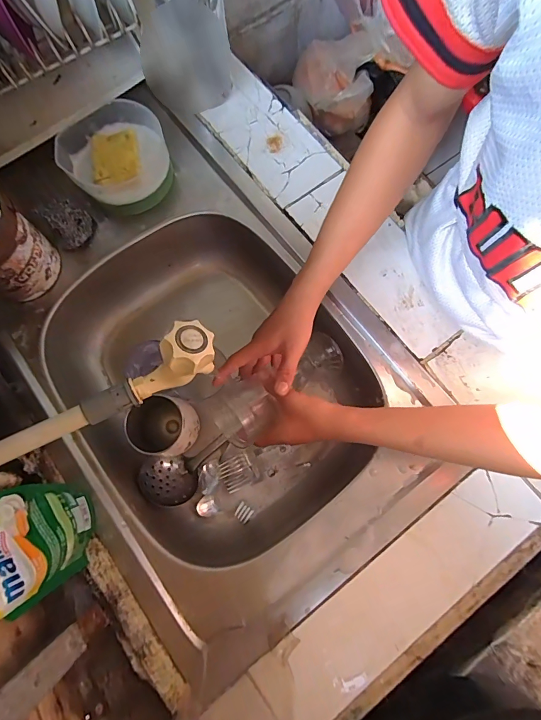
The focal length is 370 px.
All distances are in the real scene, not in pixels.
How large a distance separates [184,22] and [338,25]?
0.825 meters

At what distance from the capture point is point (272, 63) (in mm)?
1099

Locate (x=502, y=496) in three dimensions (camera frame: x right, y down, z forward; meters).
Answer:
(0.292, 0.172, 0.464)

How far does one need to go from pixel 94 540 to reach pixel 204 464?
0.573 ft

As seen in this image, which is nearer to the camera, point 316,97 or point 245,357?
point 245,357

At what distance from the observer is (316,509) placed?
476 mm

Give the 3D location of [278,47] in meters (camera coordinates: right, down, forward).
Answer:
(0.025, -0.911, 1.071)

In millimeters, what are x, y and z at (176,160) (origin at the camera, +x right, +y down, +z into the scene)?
(-148, -315, 580)

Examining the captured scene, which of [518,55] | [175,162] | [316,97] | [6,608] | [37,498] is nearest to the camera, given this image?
[518,55]

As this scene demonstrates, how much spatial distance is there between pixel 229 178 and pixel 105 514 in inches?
20.30

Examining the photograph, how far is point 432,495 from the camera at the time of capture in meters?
0.464

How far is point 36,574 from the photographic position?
35.6cm

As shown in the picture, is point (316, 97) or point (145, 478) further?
point (316, 97)

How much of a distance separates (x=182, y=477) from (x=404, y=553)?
33.1 cm

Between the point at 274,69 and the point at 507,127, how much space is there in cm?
117.3

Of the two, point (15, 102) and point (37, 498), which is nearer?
point (37, 498)

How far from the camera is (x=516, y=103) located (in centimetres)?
20.9

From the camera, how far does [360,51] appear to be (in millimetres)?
847

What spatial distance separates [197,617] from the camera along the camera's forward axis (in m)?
0.437

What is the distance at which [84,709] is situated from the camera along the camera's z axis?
1.307 feet

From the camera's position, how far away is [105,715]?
40.8 cm

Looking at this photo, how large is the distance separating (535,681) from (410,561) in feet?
1.168

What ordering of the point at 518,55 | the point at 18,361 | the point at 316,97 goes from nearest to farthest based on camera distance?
the point at 518,55, the point at 18,361, the point at 316,97
